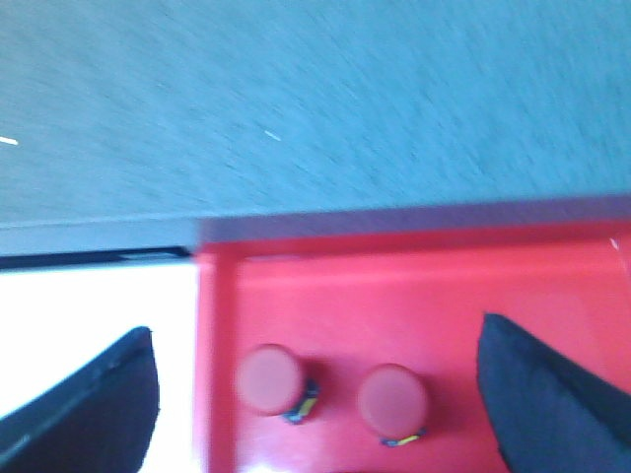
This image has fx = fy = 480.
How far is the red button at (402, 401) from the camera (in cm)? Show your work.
True size ≈ 3.6 cm
Edges: (358, 401), (428, 401)
Size in the image = 428 - 358 = 70 px
Depth = focal length · true size / size in the image = 480 · 3.6 / 70 = 24.7 cm
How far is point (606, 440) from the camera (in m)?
0.068
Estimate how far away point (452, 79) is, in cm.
31.0
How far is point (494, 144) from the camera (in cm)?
29.0
